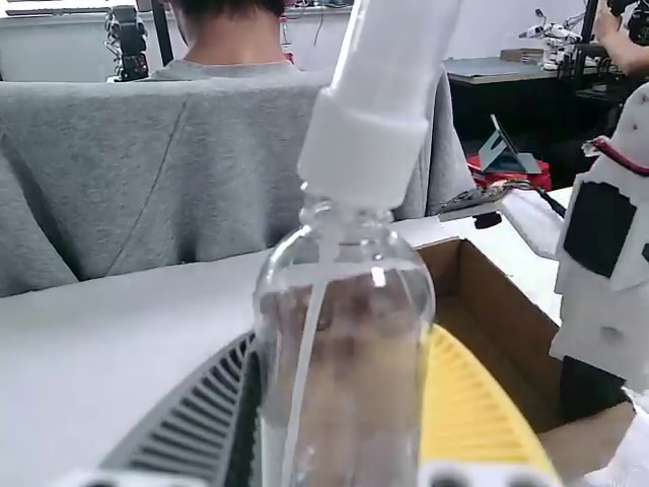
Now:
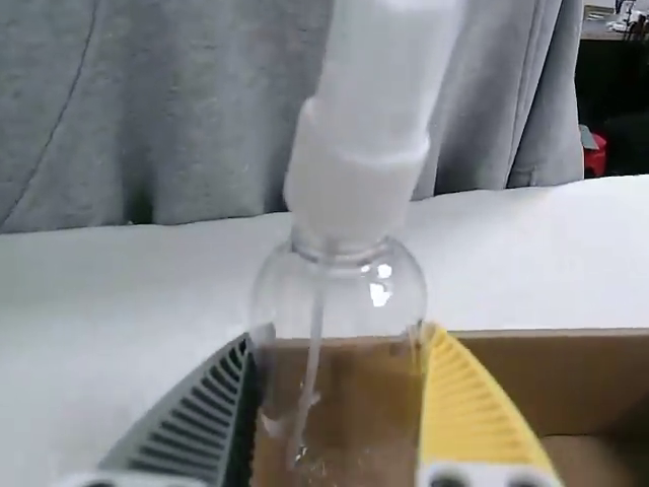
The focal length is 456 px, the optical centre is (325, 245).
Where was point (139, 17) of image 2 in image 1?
[190, 145]
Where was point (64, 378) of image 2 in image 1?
[170, 344]
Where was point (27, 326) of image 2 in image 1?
[141, 322]
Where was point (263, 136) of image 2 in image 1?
[263, 201]
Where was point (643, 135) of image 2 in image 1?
[577, 157]
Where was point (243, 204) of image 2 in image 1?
[254, 243]
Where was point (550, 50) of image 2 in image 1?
[435, 129]
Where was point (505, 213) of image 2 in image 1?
[425, 233]
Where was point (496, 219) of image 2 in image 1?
[418, 237]
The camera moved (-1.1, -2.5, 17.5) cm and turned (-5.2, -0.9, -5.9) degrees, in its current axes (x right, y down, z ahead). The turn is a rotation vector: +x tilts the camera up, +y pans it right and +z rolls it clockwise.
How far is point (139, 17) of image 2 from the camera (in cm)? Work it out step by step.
Match in image 1: (190, 145)
Lens distortion: small
Corrected for the turn = (190, 145) rotated by (5.2, 0.9, 5.9) degrees = (208, 88)
Parallax in y = 88 - 17 = 71 px
Pixels from centre = 88 - 245 = -157 px
Depth = (focal length * move down - pixels from centre * move ahead) / parallax = (456 * (-2.5) - (-157) * 17.5) / 71 = (-1140 - (-2747.5)) / 71 = 1607.5 / 71 = 22.6 cm
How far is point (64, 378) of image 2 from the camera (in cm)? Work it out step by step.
Match in image 1: (170, 344)
Lens distortion: small
Corrected for the turn = (170, 344) rotated by (5.2, 0.9, 5.9) degrees = (173, 285)
Parallax in x = 173 - 64 = 109 px
Pixels from centre = 173 - 325 = -152 px
Depth = (focal length * move right - pixels from centre * move ahead) / parallax = (456 * (-1.1) - (-152) * 17.5) / 109 = (-501.6 - (-2660)) / 109 = 2158.4 / 109 = 19.8 cm
